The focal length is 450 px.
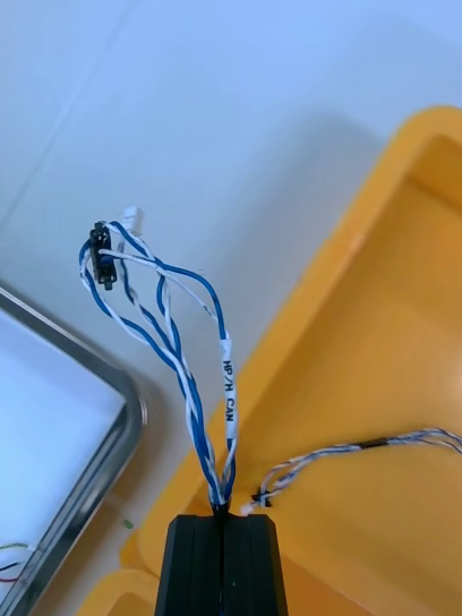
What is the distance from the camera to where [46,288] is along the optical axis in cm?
31.7

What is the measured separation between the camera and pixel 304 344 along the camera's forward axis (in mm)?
309

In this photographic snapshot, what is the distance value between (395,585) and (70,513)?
23.4 cm

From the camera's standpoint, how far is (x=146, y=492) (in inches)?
12.67

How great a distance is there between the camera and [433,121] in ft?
0.771

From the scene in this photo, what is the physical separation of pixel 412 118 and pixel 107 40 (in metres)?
0.215

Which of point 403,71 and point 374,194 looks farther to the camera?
point 403,71

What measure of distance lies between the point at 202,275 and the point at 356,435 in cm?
15.3

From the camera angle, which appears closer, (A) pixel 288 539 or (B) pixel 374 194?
(B) pixel 374 194

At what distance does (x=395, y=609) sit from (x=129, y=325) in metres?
0.275

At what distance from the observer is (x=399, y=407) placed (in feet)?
1.004

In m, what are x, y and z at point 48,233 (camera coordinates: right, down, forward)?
(-0.131, -0.053, 0.316)

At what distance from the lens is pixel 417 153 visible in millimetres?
236

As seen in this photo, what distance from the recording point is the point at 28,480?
321mm

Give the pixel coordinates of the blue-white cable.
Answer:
(177, 345)

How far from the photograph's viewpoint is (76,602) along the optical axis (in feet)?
1.075

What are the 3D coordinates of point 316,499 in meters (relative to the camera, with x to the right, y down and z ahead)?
(0.060, 0.135, 0.312)
